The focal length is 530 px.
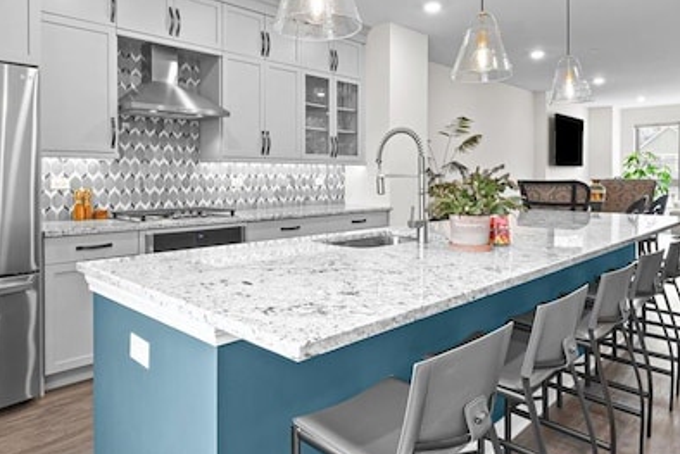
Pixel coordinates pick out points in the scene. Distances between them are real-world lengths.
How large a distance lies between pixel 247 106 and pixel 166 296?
3105 millimetres

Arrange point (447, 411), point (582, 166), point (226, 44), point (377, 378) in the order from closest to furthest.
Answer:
point (447, 411)
point (377, 378)
point (226, 44)
point (582, 166)

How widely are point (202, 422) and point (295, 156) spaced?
11.3ft

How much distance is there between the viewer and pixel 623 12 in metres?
4.88

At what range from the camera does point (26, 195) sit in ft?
8.96

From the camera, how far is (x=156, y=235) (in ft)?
10.9

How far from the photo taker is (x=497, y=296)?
2384 mm

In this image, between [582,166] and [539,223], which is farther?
[582,166]

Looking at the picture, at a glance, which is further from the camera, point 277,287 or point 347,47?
point 347,47

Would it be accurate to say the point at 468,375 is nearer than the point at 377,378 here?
Yes

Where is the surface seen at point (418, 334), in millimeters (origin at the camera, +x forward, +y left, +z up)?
(1953, -280, -379)

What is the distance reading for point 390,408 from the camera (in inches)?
58.7

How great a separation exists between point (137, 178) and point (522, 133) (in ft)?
24.2

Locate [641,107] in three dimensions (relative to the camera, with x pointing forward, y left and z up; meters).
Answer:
(11.78, -6.70, 2.69)

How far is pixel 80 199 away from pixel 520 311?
9.33 feet

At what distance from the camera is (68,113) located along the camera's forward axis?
3203 mm

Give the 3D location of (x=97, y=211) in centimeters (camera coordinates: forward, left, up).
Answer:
(358, 167, 11)

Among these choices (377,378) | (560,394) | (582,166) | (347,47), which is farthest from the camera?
(582,166)

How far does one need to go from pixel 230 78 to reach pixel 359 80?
1584mm

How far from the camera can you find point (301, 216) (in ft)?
13.8

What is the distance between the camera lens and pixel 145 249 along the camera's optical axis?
10.7 ft

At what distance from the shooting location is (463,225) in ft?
7.29

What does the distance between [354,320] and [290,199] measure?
3.96 meters
